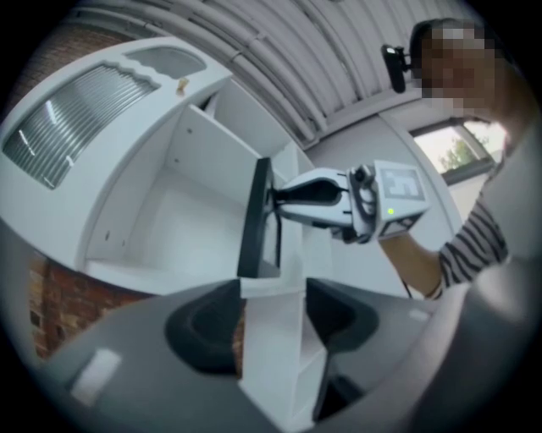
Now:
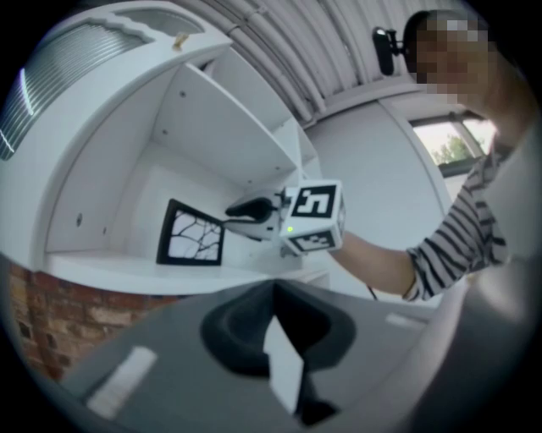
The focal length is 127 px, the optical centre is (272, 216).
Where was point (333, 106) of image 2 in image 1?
[334, 124]
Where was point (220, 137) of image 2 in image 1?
[224, 165]
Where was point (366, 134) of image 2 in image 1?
[367, 149]
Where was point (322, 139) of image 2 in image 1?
[325, 157]
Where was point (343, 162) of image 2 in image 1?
hidden
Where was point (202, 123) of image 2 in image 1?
[208, 153]
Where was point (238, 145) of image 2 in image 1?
[239, 172]
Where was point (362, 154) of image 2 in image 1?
hidden
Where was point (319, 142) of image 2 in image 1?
[322, 160]
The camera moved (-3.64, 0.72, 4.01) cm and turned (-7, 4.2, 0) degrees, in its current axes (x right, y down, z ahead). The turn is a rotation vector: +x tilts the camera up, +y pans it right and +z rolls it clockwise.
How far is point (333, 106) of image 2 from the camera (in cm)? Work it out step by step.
In image 1: (334, 124)
Lens distortion: too large to triangulate
Depth by eye ≈ 96.9 cm
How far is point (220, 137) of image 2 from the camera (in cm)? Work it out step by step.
In image 1: (224, 165)
Lens distortion: too large to triangulate
Depth by eye ≈ 27.8 cm
